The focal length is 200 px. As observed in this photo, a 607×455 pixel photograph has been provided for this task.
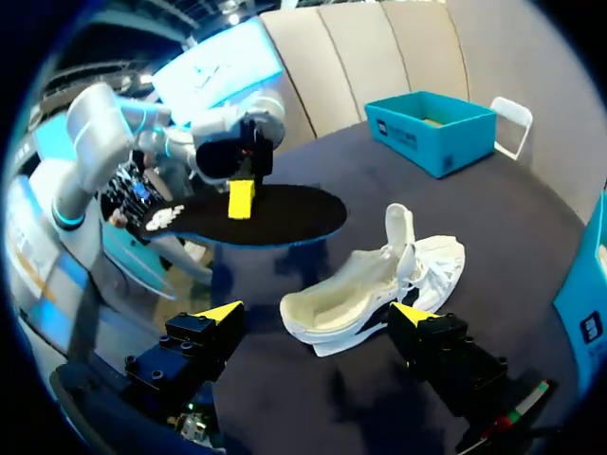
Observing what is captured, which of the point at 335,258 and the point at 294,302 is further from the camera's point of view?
the point at 335,258

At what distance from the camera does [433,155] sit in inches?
15.67

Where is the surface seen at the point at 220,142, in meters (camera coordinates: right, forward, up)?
(-0.127, 0.221, 0.119)

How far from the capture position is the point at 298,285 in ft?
1.228

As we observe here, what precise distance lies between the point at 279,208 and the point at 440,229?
0.315 meters

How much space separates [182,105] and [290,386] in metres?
1.957

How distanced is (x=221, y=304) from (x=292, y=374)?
9.34 inches

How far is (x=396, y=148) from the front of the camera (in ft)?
1.817

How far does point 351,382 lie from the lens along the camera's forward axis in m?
0.227

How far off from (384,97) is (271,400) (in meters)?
2.618

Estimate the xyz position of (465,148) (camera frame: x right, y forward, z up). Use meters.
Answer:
(0.389, 0.382, 0.222)

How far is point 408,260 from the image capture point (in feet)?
0.559

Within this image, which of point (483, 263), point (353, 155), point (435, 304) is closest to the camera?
point (435, 304)

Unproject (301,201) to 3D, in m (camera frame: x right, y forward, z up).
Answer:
(-0.017, 0.213, 0.034)

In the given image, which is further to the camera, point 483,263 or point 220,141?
point 483,263

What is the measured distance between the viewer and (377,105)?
0.595m

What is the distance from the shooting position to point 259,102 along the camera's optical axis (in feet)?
0.958

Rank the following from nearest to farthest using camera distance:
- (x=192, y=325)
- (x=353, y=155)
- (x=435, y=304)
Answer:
(x=192, y=325)
(x=435, y=304)
(x=353, y=155)

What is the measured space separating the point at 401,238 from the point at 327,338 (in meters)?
0.152

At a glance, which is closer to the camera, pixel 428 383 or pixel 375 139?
pixel 428 383

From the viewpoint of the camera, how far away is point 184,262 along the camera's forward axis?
1.189 meters

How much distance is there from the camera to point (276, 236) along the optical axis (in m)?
0.173

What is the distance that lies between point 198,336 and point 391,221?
0.207 m
